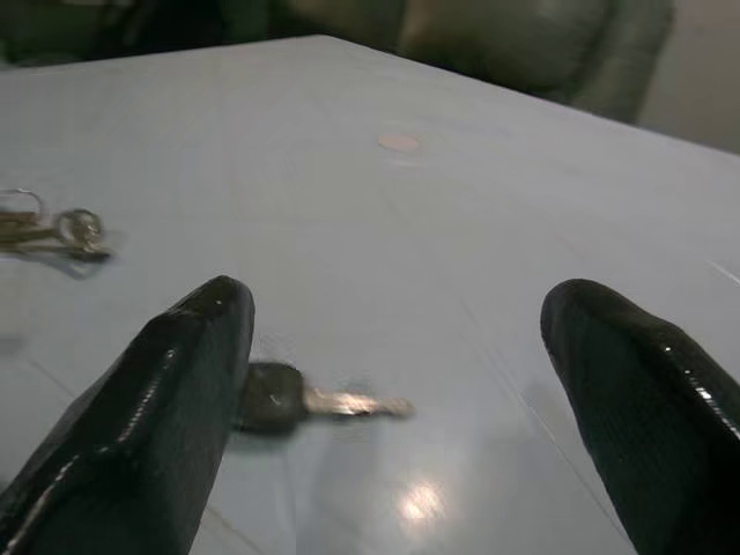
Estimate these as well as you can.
Work out how far the point at 330,357 is from the point at 407,293.
1: 114 millimetres
2: 37 millimetres
3: 65 millimetres
3
The point at 330,357: how much farther than the point at 724,400?
1: 197 millimetres
2: 139 millimetres
2
How much distance separates the camera from the point at 285,503?
1: 77 millimetres
2: 145 millimetres
2
distance from camera to the point at 627,430?
1: 121 millimetres
2: 74 millimetres
2
At what distance from the camera does the point at 383,211 appear?
1: 172 millimetres
2: 321 millimetres
2
How far into the scene is the point at 316,263, counting from the camera?
1: 256 millimetres
2: 460 millimetres
1
Give the 3D distance separating the point at 285,503 and the point at 724,400.
1: 40 millimetres
2: 125 millimetres
3: 85 millimetres
4: 58 millimetres
2
